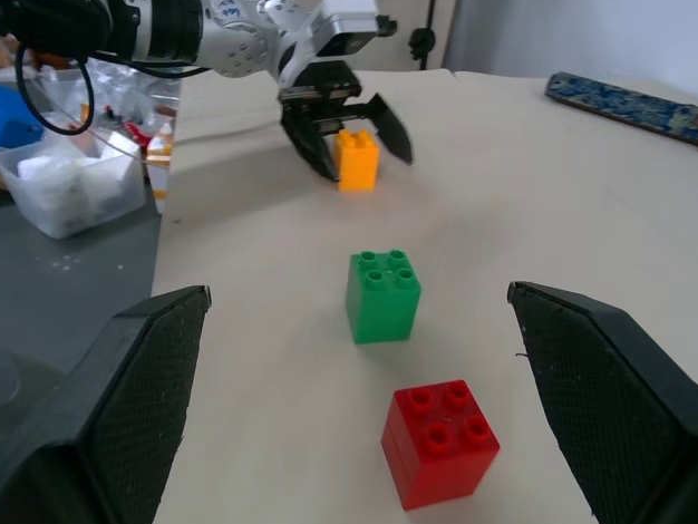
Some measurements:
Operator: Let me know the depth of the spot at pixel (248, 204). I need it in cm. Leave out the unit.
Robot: 33.5
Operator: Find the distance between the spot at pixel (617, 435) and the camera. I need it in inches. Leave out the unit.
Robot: 2.7
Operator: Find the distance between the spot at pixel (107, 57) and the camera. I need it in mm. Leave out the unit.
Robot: 321
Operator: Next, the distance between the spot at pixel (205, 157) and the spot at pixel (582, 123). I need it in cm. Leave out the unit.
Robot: 47.1
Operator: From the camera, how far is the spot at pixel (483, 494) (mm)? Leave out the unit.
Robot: 177
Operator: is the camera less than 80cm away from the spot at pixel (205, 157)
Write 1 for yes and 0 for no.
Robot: 1
